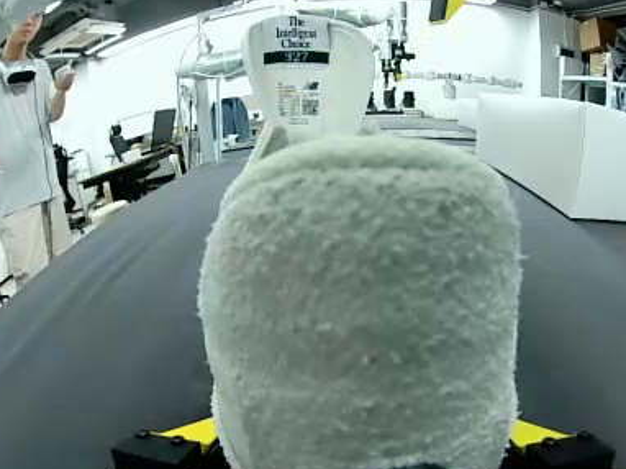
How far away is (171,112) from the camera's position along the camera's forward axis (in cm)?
201.6

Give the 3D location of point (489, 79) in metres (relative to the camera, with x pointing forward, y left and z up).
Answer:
(3.356, -1.934, 1.903)

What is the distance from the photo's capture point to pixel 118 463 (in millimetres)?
61

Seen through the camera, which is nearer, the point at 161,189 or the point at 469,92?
the point at 161,189

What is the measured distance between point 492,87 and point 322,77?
419.9 cm

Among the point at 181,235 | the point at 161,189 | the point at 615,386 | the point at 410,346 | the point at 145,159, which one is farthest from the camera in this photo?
the point at 145,159

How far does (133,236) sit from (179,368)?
29.1 centimetres

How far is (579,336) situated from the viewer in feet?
0.492

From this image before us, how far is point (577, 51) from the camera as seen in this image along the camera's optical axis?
3.310m

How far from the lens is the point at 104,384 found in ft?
0.532

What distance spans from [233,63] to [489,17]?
13.189 feet

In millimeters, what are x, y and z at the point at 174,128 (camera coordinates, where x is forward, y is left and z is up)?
(2130, 944, 735)

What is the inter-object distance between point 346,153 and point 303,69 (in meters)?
0.109

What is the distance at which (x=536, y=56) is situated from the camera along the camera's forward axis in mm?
3628

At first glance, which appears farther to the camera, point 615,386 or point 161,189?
point 161,189

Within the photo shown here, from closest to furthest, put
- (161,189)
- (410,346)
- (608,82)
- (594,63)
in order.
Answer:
(410,346) < (161,189) < (608,82) < (594,63)

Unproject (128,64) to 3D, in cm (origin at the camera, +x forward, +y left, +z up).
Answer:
(444.9, 299.3, 278.9)

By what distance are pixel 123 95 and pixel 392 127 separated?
4.928 m

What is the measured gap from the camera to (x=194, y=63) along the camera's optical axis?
1.644 m

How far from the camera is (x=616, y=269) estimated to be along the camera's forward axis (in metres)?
0.210

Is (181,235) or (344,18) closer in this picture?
(181,235)

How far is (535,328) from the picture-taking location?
0.164 meters

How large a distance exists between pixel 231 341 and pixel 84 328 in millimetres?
233
